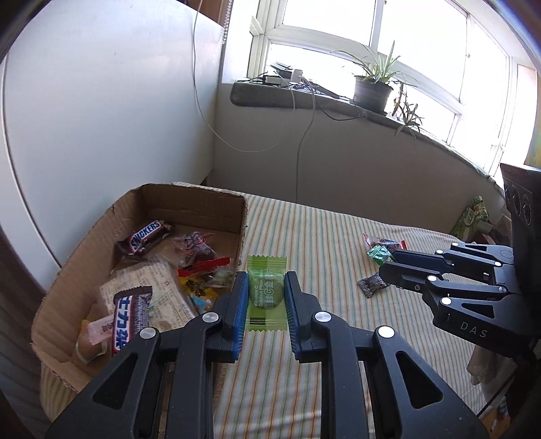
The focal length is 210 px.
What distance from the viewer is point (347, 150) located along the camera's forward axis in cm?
61.4

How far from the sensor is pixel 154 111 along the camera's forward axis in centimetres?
29.6

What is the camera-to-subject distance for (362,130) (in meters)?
0.57

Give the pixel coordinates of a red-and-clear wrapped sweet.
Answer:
[194,247]

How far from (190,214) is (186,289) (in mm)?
115

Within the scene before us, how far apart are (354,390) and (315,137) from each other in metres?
0.66

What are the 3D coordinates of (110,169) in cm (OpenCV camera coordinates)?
(-22.3, -7.9, 23.1)

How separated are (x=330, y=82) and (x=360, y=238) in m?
1.23

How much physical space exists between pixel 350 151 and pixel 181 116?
517 mm

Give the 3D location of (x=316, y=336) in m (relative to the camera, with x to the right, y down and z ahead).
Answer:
(0.020, 0.044, 0.071)

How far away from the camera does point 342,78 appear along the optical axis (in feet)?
3.43

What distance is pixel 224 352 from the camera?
0.213ft

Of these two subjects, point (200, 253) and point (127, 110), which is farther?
point (127, 110)

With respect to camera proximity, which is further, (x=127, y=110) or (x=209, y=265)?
(x=127, y=110)

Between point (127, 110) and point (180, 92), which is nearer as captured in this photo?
point (127, 110)

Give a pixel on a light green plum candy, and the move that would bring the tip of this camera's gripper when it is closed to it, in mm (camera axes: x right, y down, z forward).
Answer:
[266, 290], offset (1, 3, -17)

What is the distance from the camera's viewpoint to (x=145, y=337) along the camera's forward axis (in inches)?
2.40

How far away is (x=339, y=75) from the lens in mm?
1038

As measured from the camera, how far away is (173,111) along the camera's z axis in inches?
14.12
